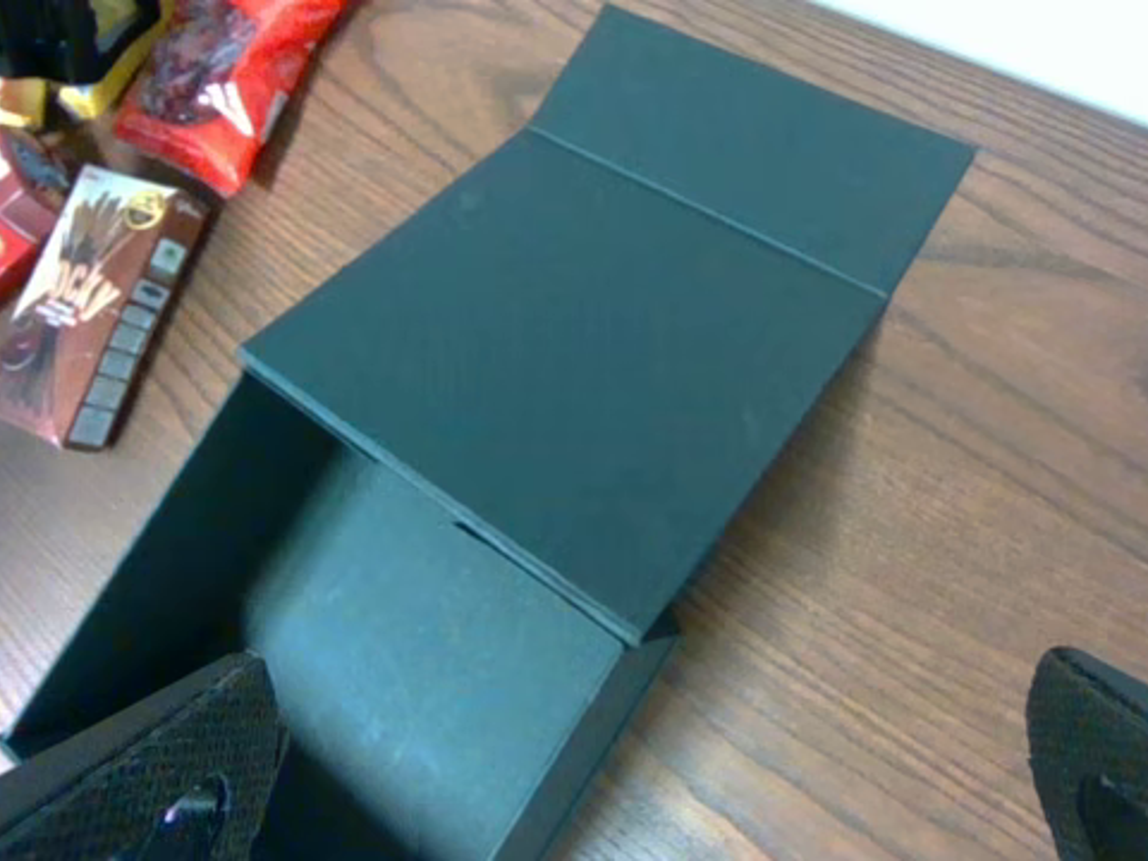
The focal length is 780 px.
(1) Please check if the brown box near (99, 295)'s width goes beyond 120 millimeters. True or false?
Solution: False.
(2) Figure out the length of the brown box near (99, 295).
Solution: ~143 millimeters.
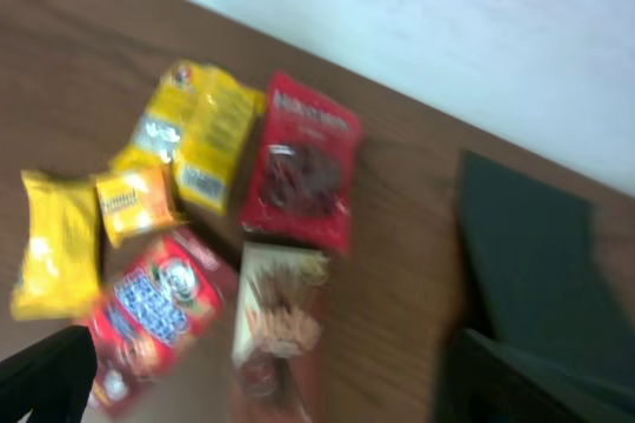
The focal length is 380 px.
(3) Please check if the red snack packet near (296, 207)'s width goes beyond 60 millimeters. True or false?
Solution: True.
